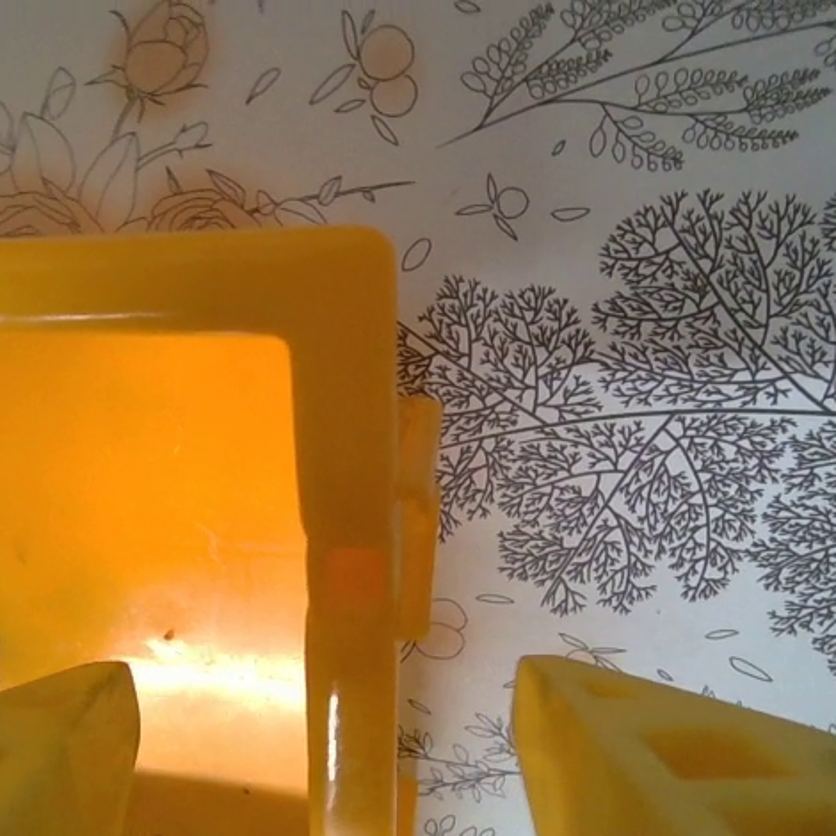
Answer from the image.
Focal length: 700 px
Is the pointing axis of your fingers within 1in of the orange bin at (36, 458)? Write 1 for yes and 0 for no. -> 0
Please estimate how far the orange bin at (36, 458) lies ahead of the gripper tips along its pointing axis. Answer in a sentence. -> Moving straight along its axis, the tool tip reaches the level of the orange bin at (36, 458) after 73mm.
